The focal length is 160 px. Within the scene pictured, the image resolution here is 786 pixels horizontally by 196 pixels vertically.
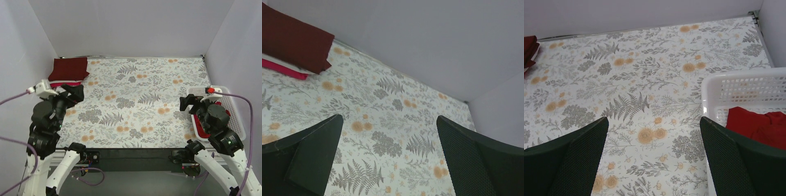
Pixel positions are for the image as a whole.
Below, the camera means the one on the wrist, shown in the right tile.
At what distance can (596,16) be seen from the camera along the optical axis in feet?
2.270

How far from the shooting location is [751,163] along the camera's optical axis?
0.070 metres

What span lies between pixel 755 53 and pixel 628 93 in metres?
0.436

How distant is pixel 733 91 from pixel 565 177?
41.0 centimetres

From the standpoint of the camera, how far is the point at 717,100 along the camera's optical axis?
42.5 centimetres

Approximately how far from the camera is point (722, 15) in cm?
64.3

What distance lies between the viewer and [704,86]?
1.197 ft

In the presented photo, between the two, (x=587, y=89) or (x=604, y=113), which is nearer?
(x=604, y=113)

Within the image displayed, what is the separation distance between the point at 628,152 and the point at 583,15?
2.036 feet

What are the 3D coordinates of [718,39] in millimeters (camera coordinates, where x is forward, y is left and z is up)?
(578, -231, 221)

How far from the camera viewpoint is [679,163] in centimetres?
39.2

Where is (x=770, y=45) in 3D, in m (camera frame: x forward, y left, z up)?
(0.526, -0.381, 0.179)

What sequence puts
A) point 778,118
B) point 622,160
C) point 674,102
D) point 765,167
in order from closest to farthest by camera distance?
point 765,167, point 778,118, point 622,160, point 674,102

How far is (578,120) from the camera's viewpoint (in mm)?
509

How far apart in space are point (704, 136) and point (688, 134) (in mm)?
296

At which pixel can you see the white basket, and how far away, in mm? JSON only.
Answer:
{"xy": [741, 83], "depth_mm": 383}

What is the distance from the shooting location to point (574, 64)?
653 millimetres

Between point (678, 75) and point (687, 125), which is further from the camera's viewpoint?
point (678, 75)
